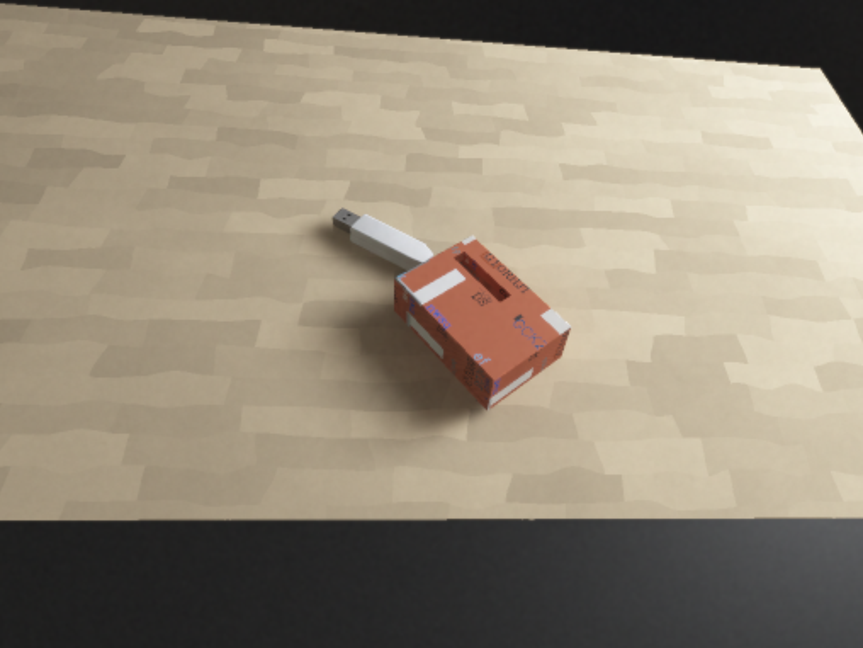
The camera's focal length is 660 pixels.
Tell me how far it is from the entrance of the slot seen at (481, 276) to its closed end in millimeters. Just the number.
6

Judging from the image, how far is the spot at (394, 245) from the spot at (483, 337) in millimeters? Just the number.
72

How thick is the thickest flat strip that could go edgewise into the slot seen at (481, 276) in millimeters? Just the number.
6

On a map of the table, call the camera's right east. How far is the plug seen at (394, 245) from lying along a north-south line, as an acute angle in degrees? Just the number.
61

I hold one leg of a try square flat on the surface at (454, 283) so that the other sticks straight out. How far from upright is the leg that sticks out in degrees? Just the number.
0

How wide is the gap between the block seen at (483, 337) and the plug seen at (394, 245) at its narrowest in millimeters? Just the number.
8

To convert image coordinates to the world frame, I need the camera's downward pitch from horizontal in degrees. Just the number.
54

